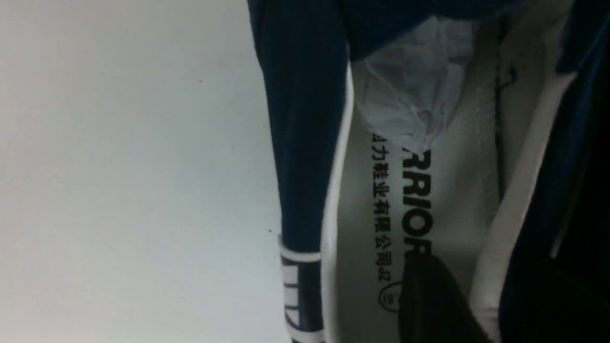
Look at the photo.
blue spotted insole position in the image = Blue spotted insole not visible
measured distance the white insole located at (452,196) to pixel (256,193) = 6.5 centimetres
